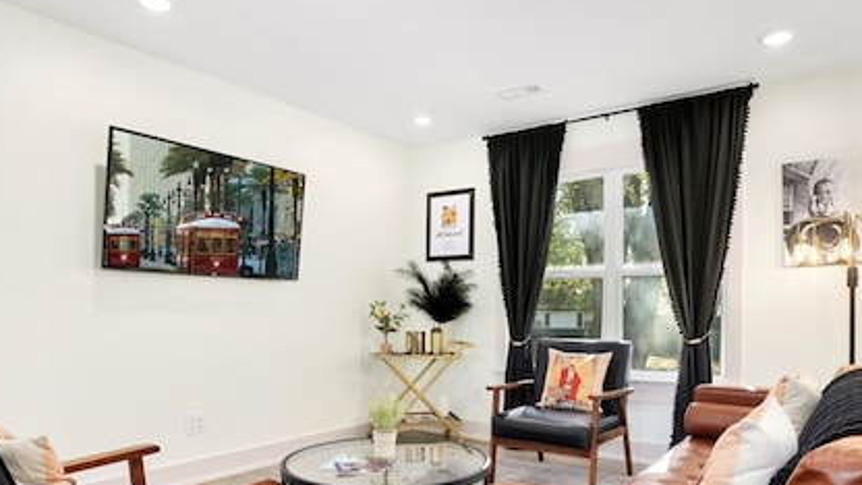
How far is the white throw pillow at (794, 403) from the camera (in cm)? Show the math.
Endpoints: (780, 377), (807, 421)
True span ≈ 17.8 cm
Span in pixels = √((807 - 780)² + (421 - 377)²) = 52 px
Focal length ≈ 590 px
Depth = focal length × true span / span in pixels = 590 × 17.8 / 52 = 202.0 cm
